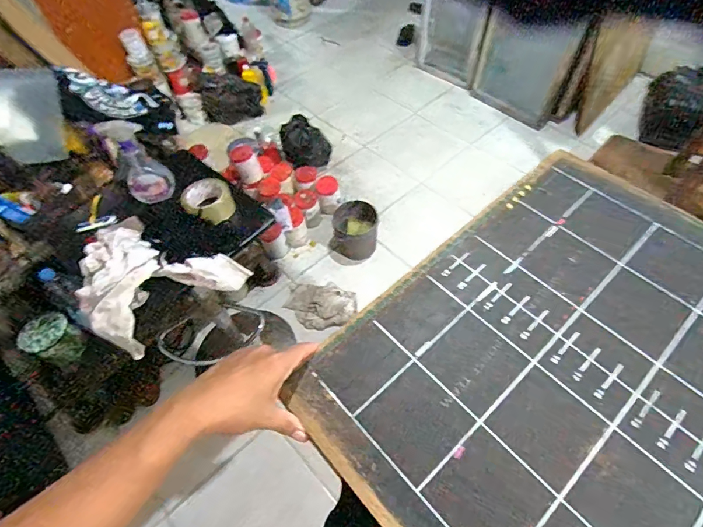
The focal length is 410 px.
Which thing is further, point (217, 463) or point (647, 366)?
point (217, 463)

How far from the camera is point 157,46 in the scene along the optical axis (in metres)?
2.267

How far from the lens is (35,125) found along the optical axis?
1027mm

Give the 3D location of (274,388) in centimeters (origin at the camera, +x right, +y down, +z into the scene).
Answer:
(-8.0, 13.1, 43.7)

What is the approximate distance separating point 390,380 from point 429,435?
2.94 inches

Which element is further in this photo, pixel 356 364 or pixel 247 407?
pixel 356 364

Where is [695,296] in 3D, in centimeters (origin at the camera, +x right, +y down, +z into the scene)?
(44.0, 4.2, 51.6)

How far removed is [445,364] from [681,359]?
274 mm

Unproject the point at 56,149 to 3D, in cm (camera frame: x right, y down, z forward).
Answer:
(-73.4, -28.5, 105.5)

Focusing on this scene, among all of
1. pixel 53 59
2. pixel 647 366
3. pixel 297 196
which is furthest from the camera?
pixel 297 196

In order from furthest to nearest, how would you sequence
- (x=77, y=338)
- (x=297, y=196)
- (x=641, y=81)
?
(x=641, y=81), (x=297, y=196), (x=77, y=338)

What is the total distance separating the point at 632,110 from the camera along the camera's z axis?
225.9 cm

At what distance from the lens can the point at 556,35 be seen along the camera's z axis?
2022 millimetres

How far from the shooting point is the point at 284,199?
189.0cm

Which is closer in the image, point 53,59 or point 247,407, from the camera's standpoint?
point 247,407

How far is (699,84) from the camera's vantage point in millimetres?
2031

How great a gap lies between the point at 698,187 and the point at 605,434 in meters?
1.643

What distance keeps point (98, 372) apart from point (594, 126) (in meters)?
2.621

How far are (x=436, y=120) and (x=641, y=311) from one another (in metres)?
2.076

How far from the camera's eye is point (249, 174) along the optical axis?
6.270ft

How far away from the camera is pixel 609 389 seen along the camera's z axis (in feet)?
1.518

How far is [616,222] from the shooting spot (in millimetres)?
589

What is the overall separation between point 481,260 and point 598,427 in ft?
0.790
